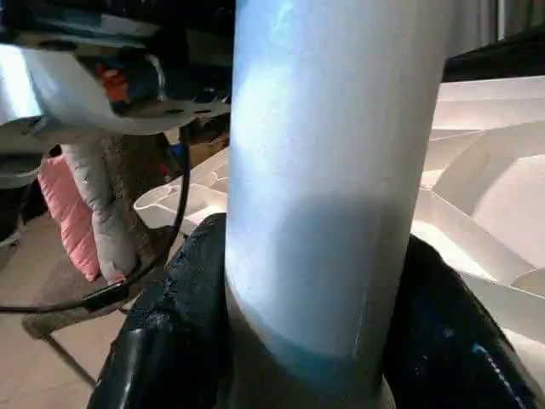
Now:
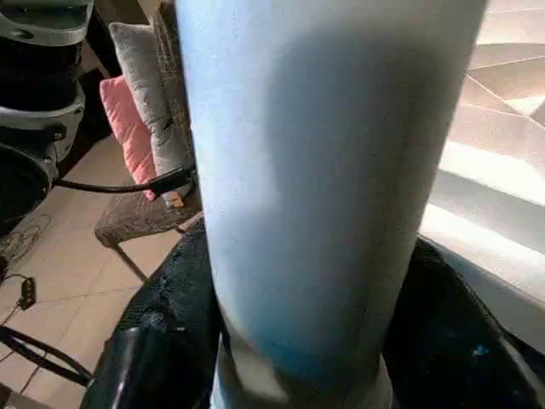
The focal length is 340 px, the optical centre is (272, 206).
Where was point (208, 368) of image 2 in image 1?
on the gripper
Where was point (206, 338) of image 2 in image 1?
on the gripper
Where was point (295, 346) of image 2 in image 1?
moved
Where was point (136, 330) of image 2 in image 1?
on the gripper
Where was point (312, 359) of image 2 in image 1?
moved
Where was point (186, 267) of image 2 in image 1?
on the gripper
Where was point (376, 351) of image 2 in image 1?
on the gripper
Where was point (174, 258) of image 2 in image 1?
on the gripper
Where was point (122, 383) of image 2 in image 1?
on the gripper
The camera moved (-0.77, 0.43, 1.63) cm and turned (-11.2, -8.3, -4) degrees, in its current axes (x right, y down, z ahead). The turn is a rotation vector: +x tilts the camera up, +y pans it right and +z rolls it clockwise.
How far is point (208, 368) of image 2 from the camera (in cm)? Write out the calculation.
In image 1: it moves with the camera, so can't triangulate
Estimated depth ~ 6.6 cm
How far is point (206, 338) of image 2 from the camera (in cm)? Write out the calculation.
In image 1: it moves with the camera, so can't triangulate
Estimated depth ~ 6.7 cm
